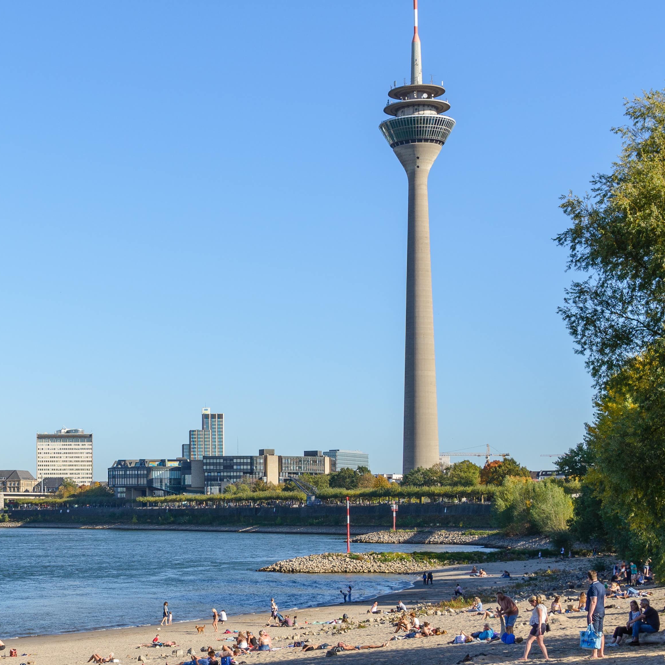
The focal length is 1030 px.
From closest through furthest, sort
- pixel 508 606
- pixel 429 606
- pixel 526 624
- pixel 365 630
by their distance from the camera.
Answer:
pixel 508 606 → pixel 526 624 → pixel 365 630 → pixel 429 606

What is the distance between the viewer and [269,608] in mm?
55646

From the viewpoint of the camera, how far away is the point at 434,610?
1816 inches

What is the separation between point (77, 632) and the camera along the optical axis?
1829 inches

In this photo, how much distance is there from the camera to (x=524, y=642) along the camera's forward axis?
1045 inches

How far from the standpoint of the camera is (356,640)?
118ft

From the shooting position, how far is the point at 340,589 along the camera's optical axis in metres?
66.4

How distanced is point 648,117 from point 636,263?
3.21 metres

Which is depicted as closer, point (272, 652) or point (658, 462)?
point (658, 462)

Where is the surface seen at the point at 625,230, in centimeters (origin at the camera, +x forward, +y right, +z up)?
(2013, 583, 202)

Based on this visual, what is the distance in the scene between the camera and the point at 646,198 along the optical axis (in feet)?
65.1

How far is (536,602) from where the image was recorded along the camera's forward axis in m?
24.2

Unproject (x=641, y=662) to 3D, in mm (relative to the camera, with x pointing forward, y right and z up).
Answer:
(20032, 6027, -6407)

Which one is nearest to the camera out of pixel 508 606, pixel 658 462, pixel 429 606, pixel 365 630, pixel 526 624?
pixel 658 462

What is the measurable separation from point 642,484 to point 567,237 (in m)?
5.52

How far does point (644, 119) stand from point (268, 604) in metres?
43.6

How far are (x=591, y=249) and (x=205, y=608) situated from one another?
40.0 metres

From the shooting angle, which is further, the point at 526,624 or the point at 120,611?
the point at 120,611

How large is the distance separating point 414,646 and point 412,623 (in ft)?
20.0

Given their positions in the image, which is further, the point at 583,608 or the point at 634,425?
the point at 583,608

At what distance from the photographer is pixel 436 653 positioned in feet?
91.2

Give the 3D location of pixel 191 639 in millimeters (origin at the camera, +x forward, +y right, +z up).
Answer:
(41327, -5554, -12101)

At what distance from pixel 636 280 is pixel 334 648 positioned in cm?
1723
